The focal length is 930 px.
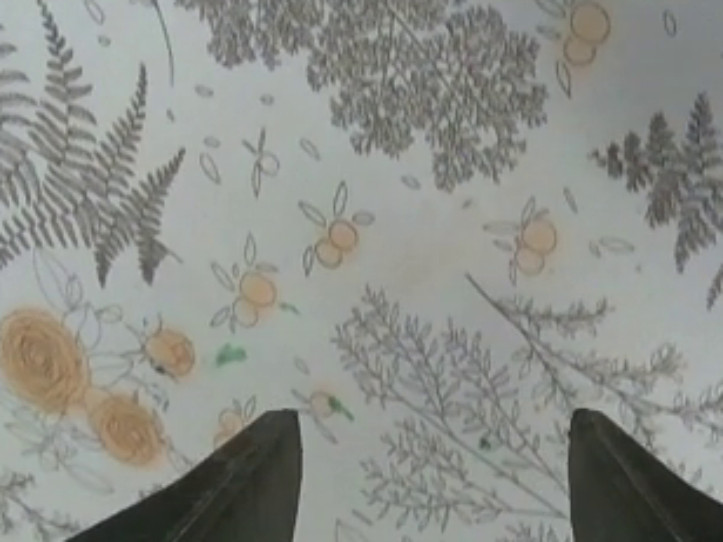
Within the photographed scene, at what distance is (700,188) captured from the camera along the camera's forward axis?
241 mm

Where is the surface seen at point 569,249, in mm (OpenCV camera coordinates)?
(59, -6, 259)

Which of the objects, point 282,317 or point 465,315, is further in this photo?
point 282,317

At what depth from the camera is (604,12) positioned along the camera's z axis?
0.239 metres

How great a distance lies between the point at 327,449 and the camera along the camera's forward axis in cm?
31.0

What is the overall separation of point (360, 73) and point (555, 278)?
0.081 metres

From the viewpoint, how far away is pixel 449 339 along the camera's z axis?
28.2 cm

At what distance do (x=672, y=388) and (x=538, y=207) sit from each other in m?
0.065

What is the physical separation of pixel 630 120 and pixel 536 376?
0.264 feet

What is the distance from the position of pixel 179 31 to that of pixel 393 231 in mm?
89

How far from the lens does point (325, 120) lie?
27.8 cm

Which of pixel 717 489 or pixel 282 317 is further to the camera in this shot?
pixel 282 317

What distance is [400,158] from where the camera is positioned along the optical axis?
10.69 inches

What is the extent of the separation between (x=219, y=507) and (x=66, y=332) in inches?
9.99

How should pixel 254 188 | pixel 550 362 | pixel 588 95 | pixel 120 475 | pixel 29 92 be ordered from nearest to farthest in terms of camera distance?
1. pixel 588 95
2. pixel 550 362
3. pixel 254 188
4. pixel 29 92
5. pixel 120 475

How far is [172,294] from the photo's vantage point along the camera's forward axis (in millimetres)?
316

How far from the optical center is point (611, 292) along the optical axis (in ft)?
0.846

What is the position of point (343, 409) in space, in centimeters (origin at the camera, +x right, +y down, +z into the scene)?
(-0.5, 4.6, 30.3)

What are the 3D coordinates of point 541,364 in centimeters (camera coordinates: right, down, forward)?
(5.4, 2.8, 27.2)

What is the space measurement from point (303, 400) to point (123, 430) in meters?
0.077

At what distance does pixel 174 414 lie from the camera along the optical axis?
33.0 cm

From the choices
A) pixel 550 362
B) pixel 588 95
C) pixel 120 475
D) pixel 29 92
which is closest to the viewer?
pixel 588 95
